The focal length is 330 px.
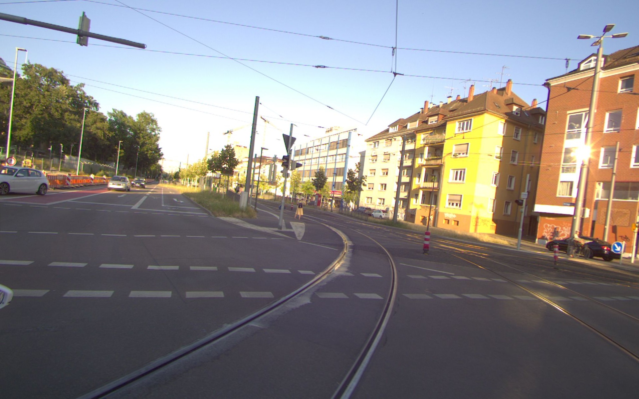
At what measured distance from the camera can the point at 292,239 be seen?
467 inches

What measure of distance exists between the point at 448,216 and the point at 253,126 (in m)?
30.9

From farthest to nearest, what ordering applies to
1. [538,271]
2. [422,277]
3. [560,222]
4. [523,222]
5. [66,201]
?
[523,222]
[560,222]
[66,201]
[538,271]
[422,277]

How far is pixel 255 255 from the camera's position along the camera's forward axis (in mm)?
7891

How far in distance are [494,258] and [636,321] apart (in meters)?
7.75

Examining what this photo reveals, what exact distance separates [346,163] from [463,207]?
3717 cm

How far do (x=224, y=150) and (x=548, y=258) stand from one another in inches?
1061

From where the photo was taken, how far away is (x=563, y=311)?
20.5ft

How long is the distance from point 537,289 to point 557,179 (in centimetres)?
3167

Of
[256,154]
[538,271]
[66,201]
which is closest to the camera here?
[538,271]

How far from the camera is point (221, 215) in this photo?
1751 cm

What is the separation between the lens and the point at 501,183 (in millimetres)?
43326

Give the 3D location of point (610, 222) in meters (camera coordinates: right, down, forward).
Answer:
(26.35, 1.25, 29.85)

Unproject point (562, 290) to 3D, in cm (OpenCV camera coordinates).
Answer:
(620, 202, 843)

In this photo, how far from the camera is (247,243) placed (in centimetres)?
968

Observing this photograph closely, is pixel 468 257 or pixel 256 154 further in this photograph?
pixel 256 154

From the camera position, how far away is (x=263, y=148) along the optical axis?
24297 mm

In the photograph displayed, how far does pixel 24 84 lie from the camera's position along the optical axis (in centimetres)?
7147

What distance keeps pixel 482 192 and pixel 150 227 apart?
134ft

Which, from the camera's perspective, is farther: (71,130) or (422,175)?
(71,130)

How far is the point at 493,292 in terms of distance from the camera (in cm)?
705

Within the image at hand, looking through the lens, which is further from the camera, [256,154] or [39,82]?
[39,82]

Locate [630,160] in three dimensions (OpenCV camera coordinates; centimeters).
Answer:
(2742, -407, 2912)
